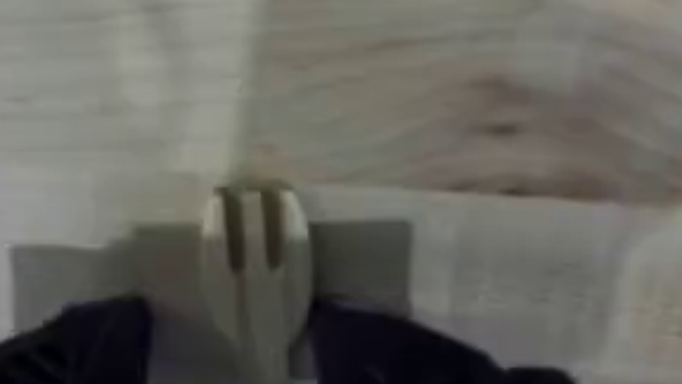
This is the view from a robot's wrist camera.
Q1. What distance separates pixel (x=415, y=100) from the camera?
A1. Roughly 19 cm.

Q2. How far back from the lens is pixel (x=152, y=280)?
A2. It's about 19 cm away.

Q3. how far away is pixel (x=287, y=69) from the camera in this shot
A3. I'd say 18 cm.

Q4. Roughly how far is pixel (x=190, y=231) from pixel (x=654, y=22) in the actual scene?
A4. Roughly 11 cm.

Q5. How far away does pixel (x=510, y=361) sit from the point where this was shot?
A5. Looks like 21 cm.

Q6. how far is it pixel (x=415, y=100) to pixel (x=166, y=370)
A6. I'd say 9 cm.

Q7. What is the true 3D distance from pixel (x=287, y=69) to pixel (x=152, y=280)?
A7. Around 6 cm.

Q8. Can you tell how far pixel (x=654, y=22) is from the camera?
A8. Around 19 cm.

